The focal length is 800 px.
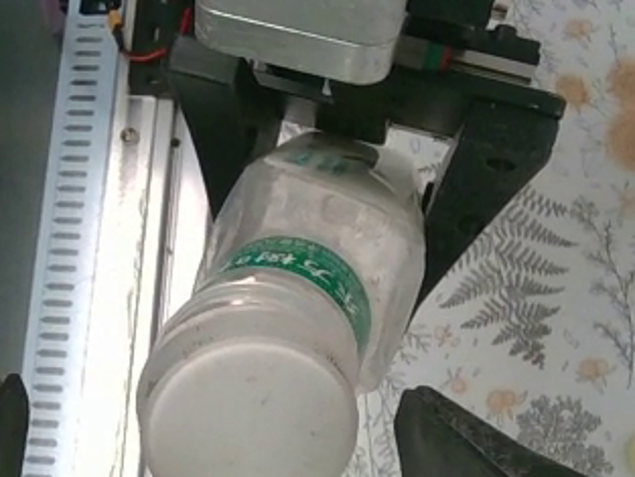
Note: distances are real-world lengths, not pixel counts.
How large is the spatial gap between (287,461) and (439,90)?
0.111m

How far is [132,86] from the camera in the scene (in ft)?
1.767

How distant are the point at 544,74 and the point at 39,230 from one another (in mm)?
350

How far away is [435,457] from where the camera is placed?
126mm

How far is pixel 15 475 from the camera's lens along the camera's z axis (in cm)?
13.6

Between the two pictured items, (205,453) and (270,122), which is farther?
(270,122)

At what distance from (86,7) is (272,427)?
49.0 centimetres

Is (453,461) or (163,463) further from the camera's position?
(163,463)

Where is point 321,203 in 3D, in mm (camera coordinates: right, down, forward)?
(1, -9, 215)

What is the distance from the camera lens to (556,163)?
1.776ft

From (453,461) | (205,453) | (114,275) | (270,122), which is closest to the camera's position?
(453,461)

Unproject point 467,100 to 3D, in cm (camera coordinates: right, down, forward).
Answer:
(3.7, -3.4, 21.0)

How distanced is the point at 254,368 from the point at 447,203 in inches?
4.53

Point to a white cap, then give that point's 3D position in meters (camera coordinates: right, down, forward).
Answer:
[250, 421], at (-0.012, 0.032, 0.137)

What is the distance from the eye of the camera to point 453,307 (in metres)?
0.510

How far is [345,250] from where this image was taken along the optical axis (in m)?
0.211

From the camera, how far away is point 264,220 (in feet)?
0.701

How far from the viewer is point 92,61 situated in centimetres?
54.7
